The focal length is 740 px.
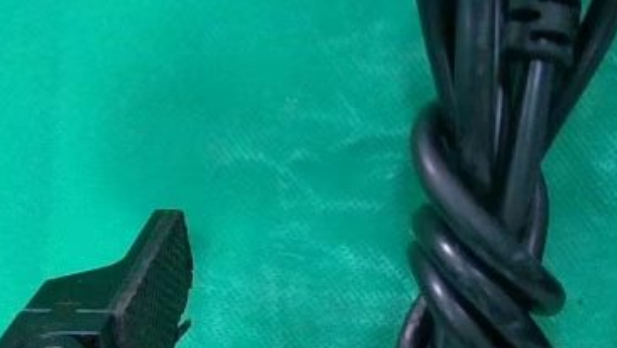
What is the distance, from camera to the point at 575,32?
11.8 centimetres

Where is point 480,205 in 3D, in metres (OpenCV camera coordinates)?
(0.030, 0.005, 0.125)

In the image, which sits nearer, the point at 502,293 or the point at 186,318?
the point at 502,293

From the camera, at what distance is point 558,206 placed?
152mm

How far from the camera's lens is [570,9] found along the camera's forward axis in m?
0.116

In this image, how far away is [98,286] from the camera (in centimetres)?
13.2

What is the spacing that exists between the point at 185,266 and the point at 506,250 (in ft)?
0.230

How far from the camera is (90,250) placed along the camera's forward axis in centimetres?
18.1

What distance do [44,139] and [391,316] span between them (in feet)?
0.299

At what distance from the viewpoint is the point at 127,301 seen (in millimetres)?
126

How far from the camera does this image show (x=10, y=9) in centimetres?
17.7

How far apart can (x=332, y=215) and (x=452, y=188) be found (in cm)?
4.5

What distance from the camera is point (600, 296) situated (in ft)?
0.499

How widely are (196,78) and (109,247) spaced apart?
4.7cm

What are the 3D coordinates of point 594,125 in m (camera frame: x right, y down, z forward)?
(0.059, -0.010, 0.148)

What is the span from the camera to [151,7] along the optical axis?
16.8cm

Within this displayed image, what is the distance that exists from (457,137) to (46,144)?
0.332ft

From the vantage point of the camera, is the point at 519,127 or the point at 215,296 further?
the point at 215,296

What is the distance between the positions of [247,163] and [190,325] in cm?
4.2

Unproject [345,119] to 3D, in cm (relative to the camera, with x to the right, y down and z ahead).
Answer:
(0.8, -1.2, 16.1)

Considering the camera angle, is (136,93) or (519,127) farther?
(136,93)
